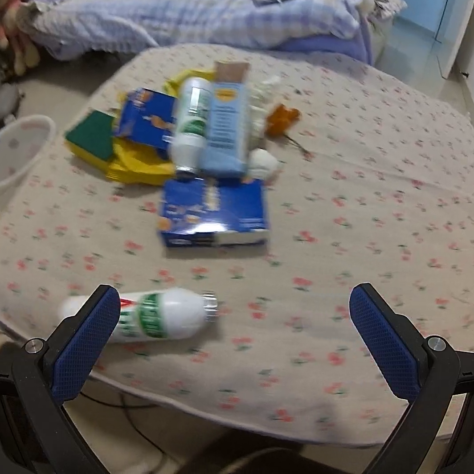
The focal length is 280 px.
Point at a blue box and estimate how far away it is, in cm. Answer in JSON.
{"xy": [215, 218], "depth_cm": 22.8}
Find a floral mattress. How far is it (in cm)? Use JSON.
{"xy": [369, 180], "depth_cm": 29.8}
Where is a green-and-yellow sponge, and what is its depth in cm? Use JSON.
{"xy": [90, 138], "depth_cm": 28.1}
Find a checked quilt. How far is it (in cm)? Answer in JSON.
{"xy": [199, 6], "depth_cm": 54.5}
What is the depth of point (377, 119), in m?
0.379
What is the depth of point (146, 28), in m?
0.634
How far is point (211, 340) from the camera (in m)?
0.188
